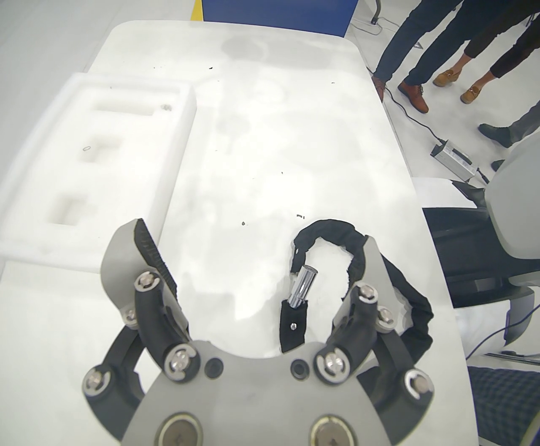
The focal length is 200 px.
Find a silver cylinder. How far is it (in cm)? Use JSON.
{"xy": [306, 274], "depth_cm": 21.7}
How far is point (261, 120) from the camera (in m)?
0.358
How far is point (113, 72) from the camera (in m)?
0.368
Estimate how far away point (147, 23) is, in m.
0.439
